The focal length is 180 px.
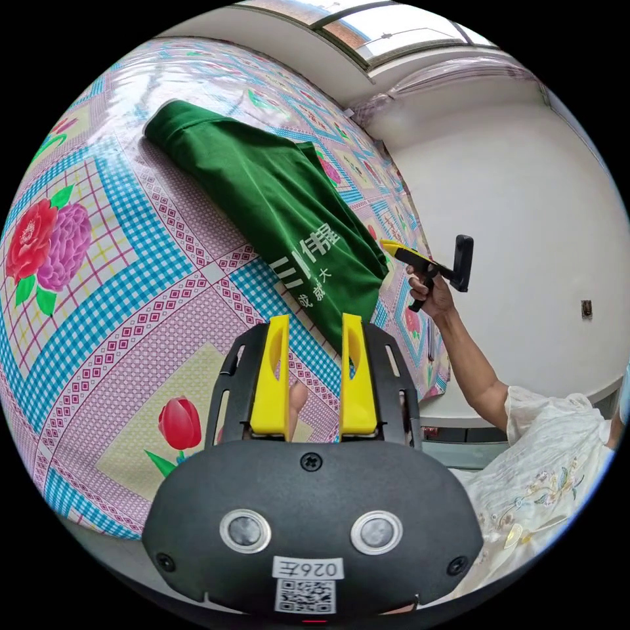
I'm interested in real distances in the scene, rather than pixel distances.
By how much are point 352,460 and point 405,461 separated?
0.057 feet

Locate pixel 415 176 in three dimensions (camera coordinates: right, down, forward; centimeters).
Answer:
(91.1, -134.2, 125.1)

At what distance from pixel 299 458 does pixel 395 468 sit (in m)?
0.030

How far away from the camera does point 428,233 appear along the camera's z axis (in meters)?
1.241

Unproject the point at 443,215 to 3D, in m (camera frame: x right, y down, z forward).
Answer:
(1.008, -0.842, 1.125)

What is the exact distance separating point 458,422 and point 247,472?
149.7 cm

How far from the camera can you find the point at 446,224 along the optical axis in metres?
1.118

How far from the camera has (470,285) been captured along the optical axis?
100.9cm

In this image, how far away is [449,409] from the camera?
1.021 meters

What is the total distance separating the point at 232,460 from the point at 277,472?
0.015 meters

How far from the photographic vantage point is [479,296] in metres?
0.966

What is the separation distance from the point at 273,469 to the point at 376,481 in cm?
3.1

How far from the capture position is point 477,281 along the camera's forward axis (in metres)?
0.974

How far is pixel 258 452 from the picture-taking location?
1.90 inches

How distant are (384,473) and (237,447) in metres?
0.047

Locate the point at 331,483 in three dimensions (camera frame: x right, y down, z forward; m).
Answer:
(0.004, 0.046, 0.041)

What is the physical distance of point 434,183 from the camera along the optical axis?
113.4 cm

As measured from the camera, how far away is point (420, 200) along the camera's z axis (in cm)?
125.6
